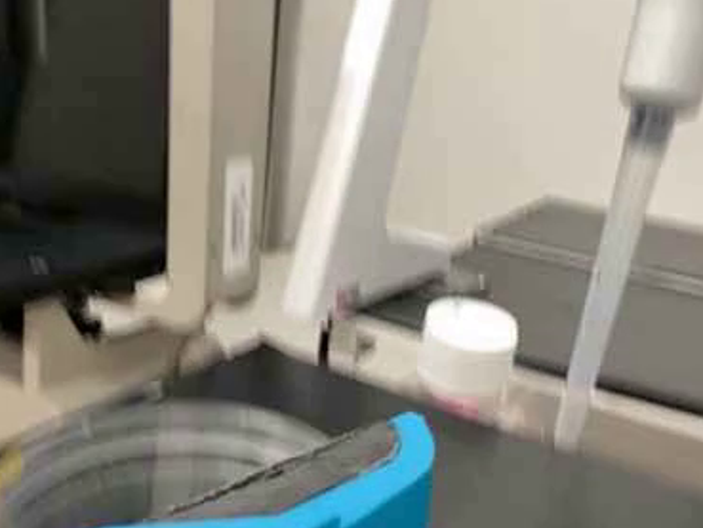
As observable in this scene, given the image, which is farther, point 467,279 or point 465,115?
point 465,115

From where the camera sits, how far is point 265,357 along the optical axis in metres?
0.357

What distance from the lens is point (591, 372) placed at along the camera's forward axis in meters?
0.349

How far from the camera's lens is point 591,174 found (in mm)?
1021

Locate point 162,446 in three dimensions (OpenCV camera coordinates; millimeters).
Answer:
(-56, 54, 256)

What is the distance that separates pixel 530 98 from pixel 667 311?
1.834 feet

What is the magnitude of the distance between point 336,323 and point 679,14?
21.9 cm

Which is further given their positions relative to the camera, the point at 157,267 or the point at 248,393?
the point at 157,267

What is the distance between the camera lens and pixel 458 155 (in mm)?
1103

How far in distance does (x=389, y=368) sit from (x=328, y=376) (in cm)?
8.9

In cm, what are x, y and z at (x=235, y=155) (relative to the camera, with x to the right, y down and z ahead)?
(-5.0, -4.7, 38.5)

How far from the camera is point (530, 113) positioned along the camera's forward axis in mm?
1045

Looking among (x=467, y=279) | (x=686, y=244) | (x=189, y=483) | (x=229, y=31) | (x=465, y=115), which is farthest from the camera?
(x=465, y=115)

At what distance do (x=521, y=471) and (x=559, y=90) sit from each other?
0.810 meters

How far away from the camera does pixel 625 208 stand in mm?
340

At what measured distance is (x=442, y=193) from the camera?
44.23 inches

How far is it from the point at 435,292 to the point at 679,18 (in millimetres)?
230

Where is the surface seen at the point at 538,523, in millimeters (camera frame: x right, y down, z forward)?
(57, 79, 253)

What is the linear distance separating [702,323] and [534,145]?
0.563 meters

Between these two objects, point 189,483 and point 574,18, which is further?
point 574,18

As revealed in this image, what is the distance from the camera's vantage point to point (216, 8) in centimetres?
34.7

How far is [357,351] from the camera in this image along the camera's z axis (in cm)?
44.0

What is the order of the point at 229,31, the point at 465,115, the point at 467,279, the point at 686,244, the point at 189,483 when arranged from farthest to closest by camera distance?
1. the point at 465,115
2. the point at 686,244
3. the point at 467,279
4. the point at 229,31
5. the point at 189,483
